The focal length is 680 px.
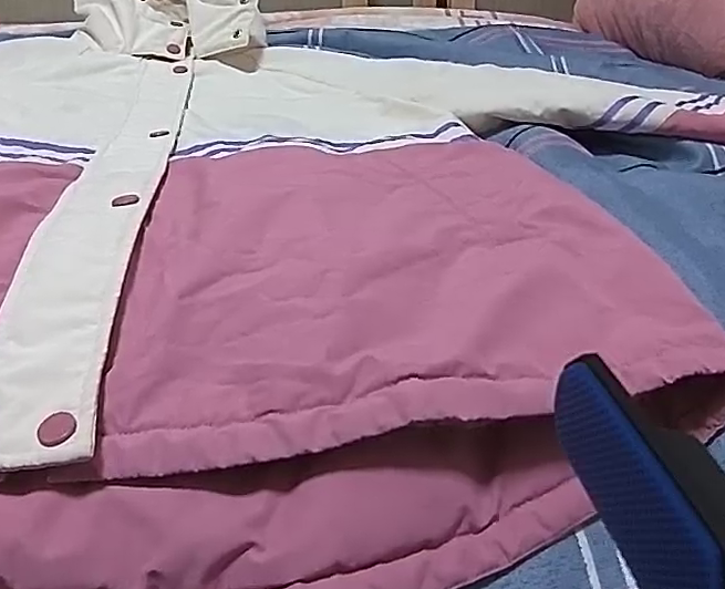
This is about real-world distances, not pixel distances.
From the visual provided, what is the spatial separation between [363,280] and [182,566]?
13.4cm

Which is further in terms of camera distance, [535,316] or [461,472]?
[535,316]

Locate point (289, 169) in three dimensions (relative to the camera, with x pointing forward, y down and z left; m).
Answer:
(0.381, -0.070, 0.041)

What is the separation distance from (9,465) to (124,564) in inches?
1.98

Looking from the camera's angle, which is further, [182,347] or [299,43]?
[299,43]

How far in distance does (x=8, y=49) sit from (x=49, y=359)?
0.534 metres

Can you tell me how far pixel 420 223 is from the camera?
1.063 feet

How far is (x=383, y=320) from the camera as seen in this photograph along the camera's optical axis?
0.260 m

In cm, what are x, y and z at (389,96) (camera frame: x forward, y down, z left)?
(56.0, -16.6, -2.4)

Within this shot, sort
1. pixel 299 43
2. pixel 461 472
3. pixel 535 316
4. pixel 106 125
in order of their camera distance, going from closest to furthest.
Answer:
pixel 461 472 < pixel 535 316 < pixel 106 125 < pixel 299 43

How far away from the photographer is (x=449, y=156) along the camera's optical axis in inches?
16.60

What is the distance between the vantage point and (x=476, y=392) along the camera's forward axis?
228 mm

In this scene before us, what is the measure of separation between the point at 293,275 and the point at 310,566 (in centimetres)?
12.4

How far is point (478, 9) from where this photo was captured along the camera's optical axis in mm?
1313

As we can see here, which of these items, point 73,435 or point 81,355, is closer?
point 73,435

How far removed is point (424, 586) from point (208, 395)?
10.0 centimetres

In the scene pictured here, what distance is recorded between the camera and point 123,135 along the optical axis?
0.487 m

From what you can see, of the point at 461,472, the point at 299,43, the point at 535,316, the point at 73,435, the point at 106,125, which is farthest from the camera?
the point at 299,43

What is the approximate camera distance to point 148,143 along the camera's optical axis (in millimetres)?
468

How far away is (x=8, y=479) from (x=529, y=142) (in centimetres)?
40.2

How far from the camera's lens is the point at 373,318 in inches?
10.27

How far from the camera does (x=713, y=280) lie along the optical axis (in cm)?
32.8

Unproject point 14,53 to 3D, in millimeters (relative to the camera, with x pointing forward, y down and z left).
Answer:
(612, -243, 361)
